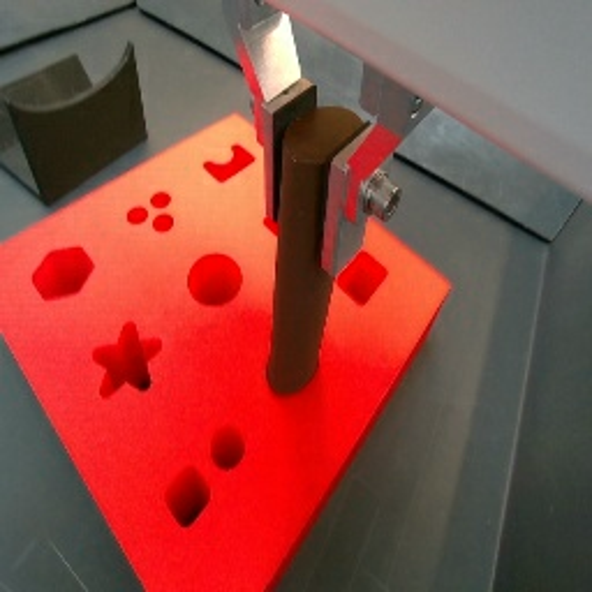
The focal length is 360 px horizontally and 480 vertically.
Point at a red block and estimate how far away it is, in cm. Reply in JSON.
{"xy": [206, 477], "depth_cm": 17.7}
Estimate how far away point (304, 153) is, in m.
0.123
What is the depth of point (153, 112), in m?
0.422
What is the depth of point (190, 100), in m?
0.443
